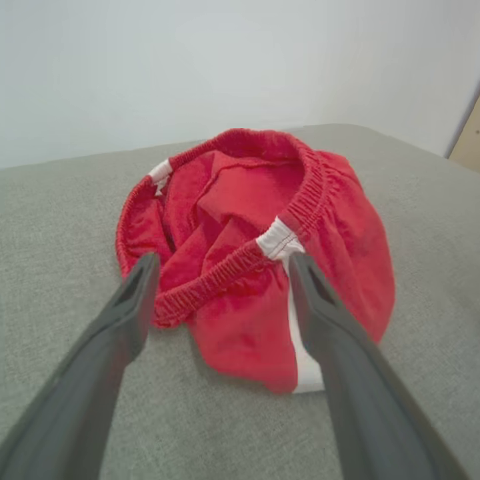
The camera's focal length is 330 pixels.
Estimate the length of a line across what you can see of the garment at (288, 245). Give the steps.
Physical size ~ 14.7 cm
Edges: (160, 328), (366, 195)
Size in the image = sqrt((366 - 160)**2 + (328 - 195)**2) = 245 px
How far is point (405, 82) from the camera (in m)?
0.887
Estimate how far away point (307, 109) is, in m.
0.765
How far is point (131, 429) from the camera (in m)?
0.161
